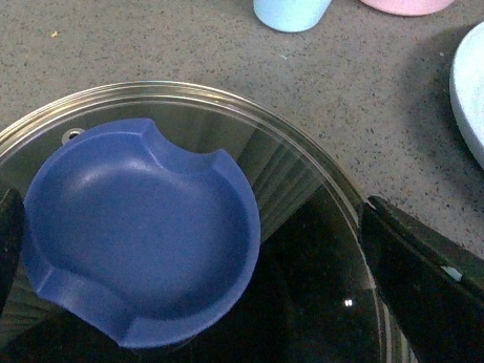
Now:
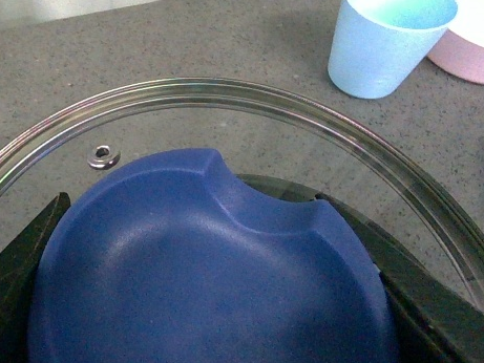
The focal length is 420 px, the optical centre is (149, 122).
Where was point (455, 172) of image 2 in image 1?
[372, 96]
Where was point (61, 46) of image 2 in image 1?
out of view
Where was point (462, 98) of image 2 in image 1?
[381, 28]
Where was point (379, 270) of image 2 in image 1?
on the gripper
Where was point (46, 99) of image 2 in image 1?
out of view
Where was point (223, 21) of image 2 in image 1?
out of view
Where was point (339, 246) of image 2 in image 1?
on the gripper
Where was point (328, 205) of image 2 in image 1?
on the gripper
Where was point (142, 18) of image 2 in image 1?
out of view
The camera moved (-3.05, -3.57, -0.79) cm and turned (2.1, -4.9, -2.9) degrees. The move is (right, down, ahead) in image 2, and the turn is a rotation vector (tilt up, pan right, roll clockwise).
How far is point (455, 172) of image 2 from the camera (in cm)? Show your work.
In image 1: (372, 96)
Lens distortion: small
With the camera's turn undone = (372, 96) rotated by (-2.1, 4.9, 2.9) degrees = (421, 123)
Parallax in y = 123 - 172 = -49 px
Pixels from centre = 123 - 122 = 1 px
Depth = (focal length * move down - pixels from centre * move ahead) / parallax = (420 * (-3.57) - 1 * (-0.79)) / (-49) = (-1499.4 - (-0.79)) / (-49) = -1498.61 / (-49) = 30.6 cm
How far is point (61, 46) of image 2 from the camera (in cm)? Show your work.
In image 1: out of view, so can't triangulate
Depth by eye ~ 40.5 cm
